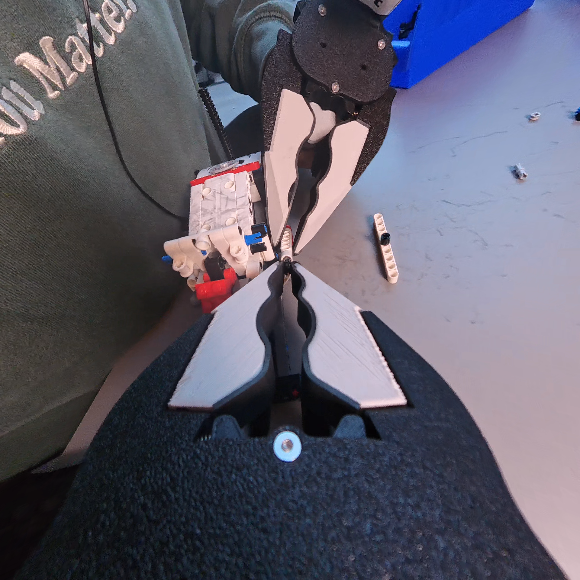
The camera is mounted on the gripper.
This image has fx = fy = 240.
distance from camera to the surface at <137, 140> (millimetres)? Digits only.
157
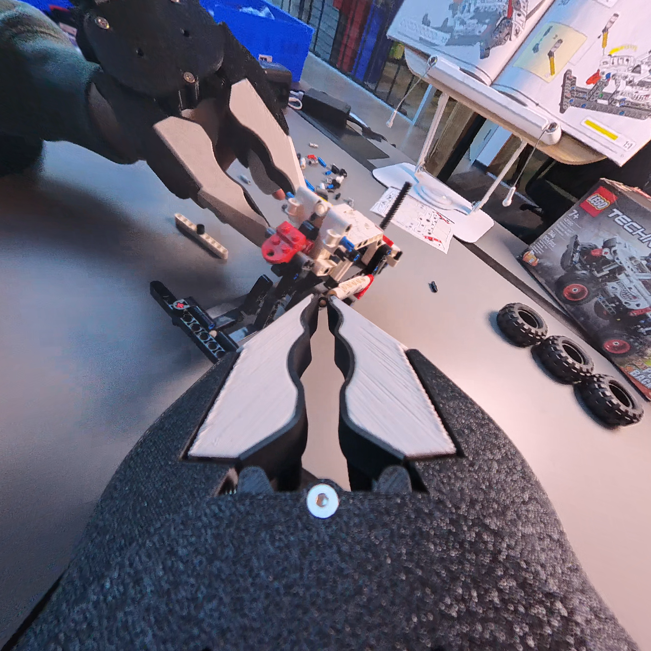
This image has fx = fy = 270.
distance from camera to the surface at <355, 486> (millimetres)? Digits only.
185
